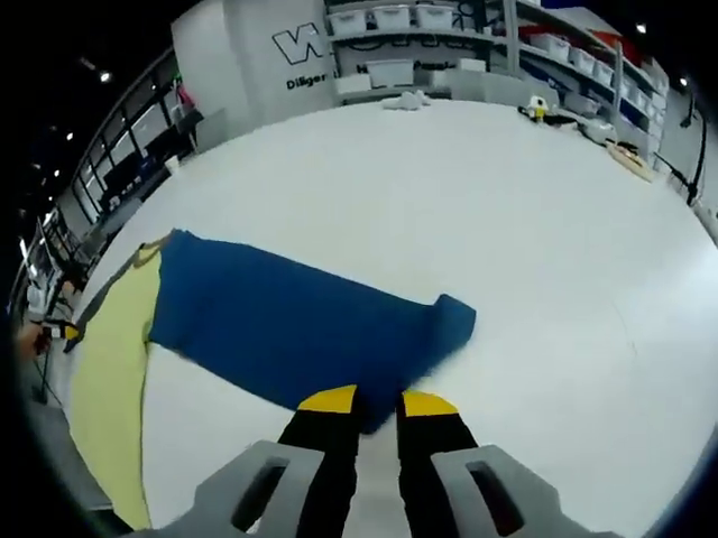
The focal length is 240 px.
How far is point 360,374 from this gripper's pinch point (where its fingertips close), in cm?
1.8

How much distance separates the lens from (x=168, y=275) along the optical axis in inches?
8.63

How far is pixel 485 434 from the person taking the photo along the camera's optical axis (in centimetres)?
10.1

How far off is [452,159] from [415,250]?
0.662ft

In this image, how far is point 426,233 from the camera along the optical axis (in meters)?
0.20

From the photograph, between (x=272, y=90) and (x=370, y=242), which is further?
(x=272, y=90)

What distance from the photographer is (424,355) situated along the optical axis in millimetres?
133

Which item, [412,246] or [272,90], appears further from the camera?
[272,90]

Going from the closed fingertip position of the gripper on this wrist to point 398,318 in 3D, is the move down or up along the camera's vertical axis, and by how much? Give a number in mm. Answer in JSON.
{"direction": "up", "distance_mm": 30}

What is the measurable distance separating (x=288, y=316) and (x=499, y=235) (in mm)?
191

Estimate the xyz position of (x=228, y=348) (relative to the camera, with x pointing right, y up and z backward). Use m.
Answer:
(-0.110, -0.052, -0.152)

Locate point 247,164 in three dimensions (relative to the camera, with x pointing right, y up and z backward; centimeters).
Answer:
(-28.3, 26.3, -43.7)

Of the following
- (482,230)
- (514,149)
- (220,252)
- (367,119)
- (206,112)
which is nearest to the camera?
(482,230)

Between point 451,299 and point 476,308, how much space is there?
23mm

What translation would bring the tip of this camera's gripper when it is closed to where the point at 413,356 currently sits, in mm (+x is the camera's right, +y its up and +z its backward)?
(13, 10, -7)

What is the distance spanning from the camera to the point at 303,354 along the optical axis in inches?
5.70

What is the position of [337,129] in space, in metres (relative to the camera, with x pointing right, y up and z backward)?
(-0.085, 0.365, -0.486)

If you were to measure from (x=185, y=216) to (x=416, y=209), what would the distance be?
0.41 meters

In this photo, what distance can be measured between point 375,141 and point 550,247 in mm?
343

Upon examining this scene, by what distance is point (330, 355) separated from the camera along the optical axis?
14.2 centimetres

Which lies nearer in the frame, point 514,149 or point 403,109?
point 514,149

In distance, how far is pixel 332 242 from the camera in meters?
0.21

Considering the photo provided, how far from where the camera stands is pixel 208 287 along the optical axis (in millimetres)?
194

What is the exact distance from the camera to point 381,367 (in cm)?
13.4

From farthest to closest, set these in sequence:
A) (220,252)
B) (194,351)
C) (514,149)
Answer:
(514,149)
(220,252)
(194,351)

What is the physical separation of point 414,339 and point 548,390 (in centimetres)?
9.7

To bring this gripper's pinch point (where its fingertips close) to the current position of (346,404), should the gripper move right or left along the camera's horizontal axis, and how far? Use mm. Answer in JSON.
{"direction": "left", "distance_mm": 22}
